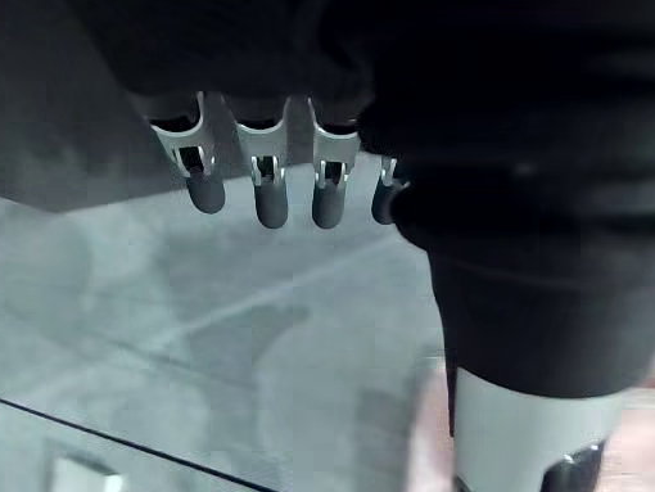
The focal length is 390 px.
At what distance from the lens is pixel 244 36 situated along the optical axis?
6.4 cm

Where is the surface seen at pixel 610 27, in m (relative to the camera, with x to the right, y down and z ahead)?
(0.031, -0.024, 0.043)

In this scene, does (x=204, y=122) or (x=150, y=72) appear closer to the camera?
(x=150, y=72)

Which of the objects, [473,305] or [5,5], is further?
[5,5]

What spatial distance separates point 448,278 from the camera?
2.47 inches

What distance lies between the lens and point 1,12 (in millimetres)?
136

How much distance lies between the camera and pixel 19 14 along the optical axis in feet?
0.450

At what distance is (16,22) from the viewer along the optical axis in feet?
0.460

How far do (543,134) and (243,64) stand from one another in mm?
49

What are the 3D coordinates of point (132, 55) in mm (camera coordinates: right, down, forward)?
(-34, -33, 73)

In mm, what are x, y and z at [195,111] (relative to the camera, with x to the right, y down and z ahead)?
(-38, -39, 120)

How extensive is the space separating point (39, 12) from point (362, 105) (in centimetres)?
12.9

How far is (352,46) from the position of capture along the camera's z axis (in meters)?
0.060

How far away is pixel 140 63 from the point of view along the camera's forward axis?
0.074 meters

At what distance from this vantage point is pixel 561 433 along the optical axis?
60 mm

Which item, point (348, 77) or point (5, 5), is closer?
point (348, 77)

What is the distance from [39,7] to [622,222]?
17.2cm

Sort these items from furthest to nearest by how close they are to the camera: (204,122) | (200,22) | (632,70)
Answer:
(204,122) > (200,22) > (632,70)

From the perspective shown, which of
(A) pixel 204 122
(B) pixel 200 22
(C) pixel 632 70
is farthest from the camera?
(A) pixel 204 122

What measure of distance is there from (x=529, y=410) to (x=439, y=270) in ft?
0.089

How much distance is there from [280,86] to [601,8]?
0.049m

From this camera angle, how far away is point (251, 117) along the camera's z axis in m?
0.126
